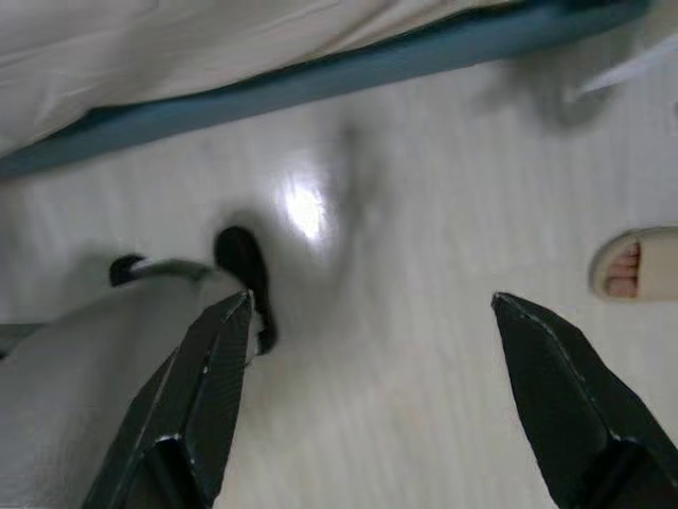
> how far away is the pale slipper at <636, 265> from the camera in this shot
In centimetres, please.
58.6
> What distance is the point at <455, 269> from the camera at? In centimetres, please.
63.1
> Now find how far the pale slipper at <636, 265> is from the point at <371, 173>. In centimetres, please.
38.9
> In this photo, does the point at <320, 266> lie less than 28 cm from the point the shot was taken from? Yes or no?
No
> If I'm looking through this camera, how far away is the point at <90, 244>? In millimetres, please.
599
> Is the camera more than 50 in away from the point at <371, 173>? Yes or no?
No
